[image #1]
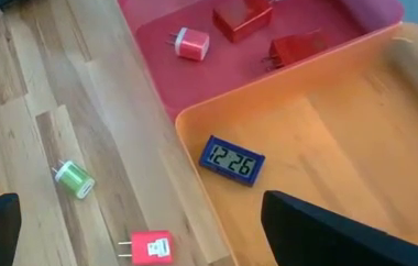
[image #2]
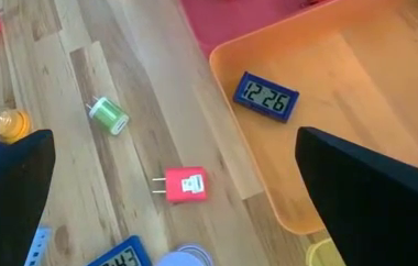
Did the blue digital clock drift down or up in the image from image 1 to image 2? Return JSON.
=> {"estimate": "up"}
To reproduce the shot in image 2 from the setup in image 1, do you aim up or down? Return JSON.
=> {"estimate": "down"}
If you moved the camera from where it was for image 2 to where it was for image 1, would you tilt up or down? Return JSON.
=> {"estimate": "up"}
